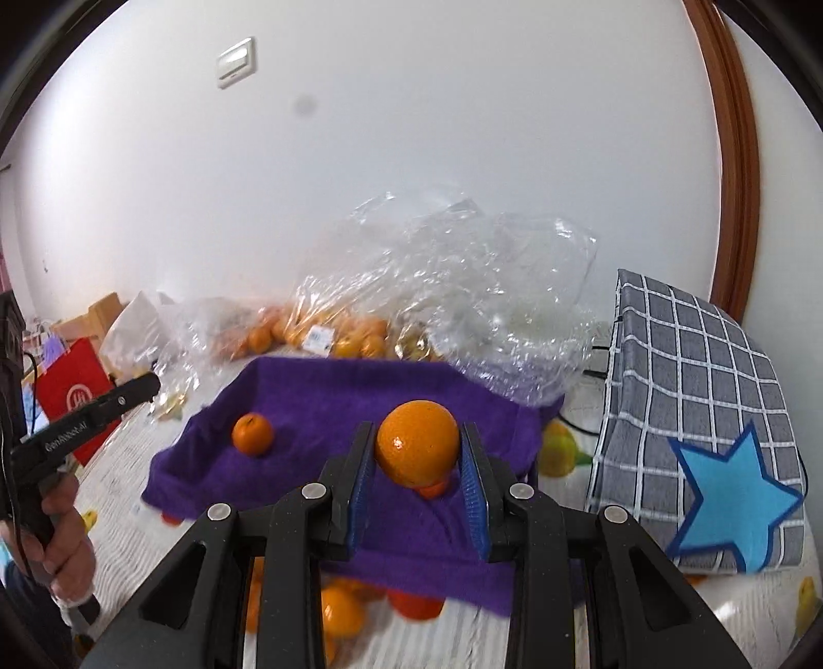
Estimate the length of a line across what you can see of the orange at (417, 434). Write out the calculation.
True size: about 3.2 cm
Endpoints: (415, 488), (419, 400)
Size in the image = sqrt((419 - 415)^2 + (488 - 400)^2) = 88 px
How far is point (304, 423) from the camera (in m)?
0.313
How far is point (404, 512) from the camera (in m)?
0.217
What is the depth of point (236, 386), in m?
0.334
